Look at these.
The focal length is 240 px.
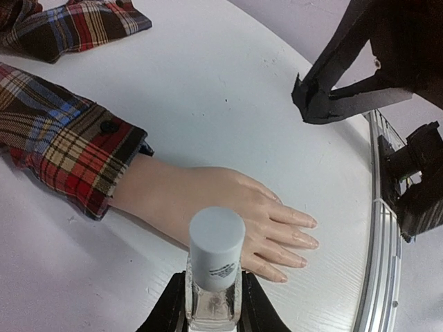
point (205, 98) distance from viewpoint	275 millimetres
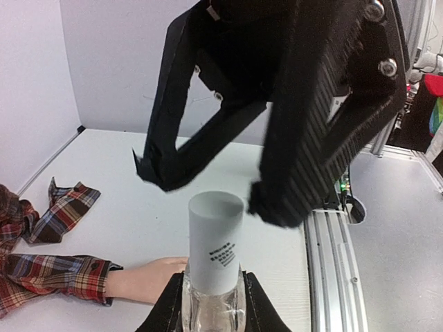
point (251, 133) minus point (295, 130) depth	662 millimetres
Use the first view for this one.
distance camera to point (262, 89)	339 millimetres
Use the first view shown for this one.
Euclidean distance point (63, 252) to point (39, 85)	127 millimetres
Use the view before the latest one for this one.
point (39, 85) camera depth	139 millimetres
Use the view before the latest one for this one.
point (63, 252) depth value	140 millimetres
